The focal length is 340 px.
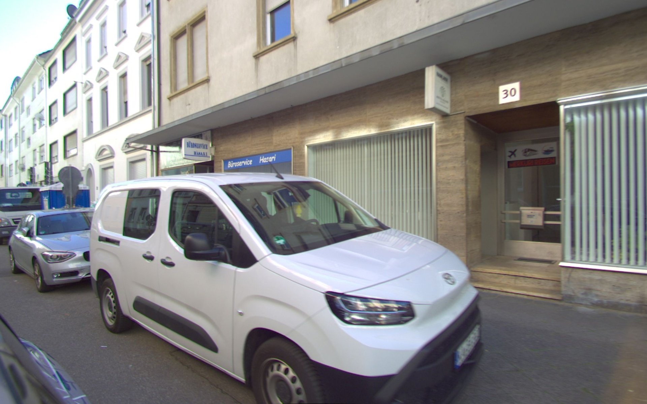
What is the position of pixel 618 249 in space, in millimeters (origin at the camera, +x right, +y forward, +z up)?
(3756, 4208, -591)

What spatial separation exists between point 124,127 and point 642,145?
1689cm

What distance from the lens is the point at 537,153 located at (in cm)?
608

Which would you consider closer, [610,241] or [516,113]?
[610,241]

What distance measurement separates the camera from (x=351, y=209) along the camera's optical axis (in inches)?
132

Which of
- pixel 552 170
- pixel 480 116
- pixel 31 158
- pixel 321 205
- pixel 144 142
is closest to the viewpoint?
pixel 321 205

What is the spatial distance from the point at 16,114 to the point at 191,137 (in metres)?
39.0

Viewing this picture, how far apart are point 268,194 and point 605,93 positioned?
4.26 m

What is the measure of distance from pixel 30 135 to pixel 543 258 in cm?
3949

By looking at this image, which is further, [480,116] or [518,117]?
[518,117]

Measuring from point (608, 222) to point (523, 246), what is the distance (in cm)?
193

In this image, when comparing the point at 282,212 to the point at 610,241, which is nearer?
the point at 282,212

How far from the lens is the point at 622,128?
408cm

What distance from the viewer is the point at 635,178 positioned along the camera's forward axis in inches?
159

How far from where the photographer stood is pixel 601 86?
4.10 m

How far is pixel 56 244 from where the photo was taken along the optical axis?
5849mm

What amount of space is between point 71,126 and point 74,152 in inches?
62.6

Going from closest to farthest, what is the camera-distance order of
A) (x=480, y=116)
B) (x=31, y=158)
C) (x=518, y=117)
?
1. (x=480, y=116)
2. (x=518, y=117)
3. (x=31, y=158)

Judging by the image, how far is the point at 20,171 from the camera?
32109 mm

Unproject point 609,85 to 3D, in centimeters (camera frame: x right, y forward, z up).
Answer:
(350, 404, 135)

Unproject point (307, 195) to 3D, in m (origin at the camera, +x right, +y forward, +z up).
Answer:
(-0.10, 2.95, 0.05)

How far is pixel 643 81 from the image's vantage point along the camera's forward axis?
3.83 meters

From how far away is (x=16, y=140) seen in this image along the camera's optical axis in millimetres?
36425
